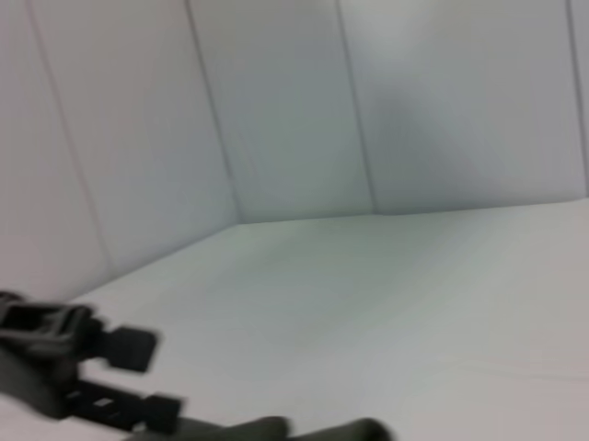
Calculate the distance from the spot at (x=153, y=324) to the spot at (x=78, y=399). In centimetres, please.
41.8 cm.
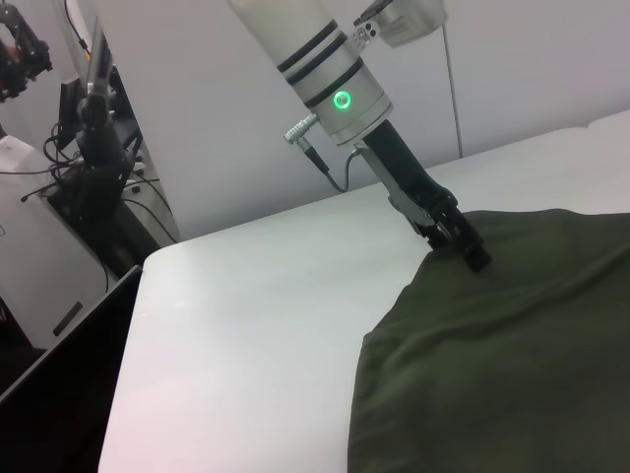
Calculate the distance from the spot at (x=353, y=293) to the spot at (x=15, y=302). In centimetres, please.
137.2 cm.
